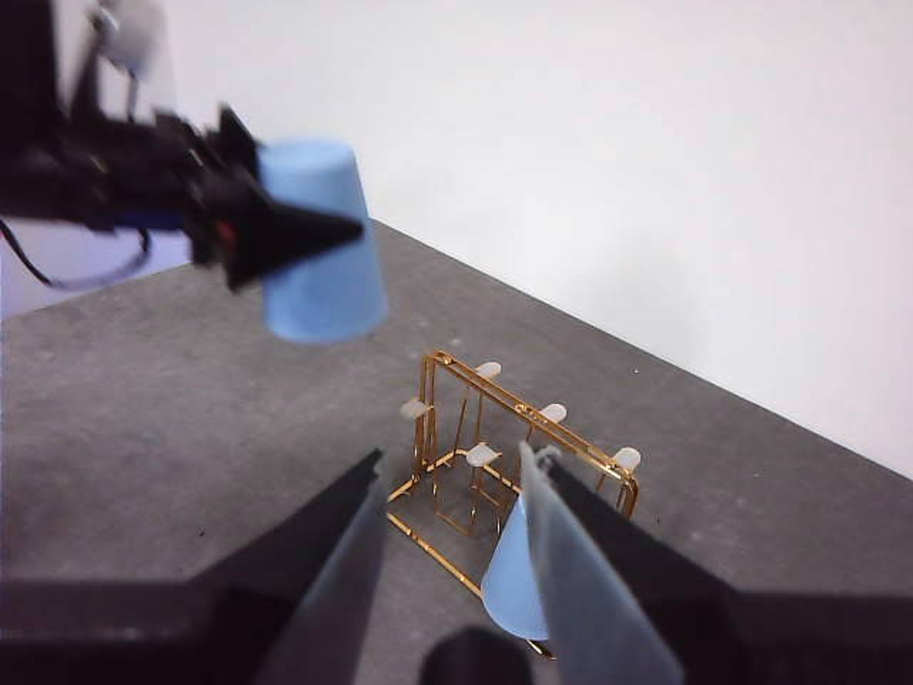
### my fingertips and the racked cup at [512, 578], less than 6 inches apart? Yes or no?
No.

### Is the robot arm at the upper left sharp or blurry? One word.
Blurry

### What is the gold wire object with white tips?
It is a wire rack for holding cups or glasses.

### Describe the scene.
A gold wire rack with white-tipped prongs stands on a dark grey surface in front of a white wall, with a blue cup on it near the gripper in the foreground. At the upper left, a black robot arm holds another blue cup upside down.

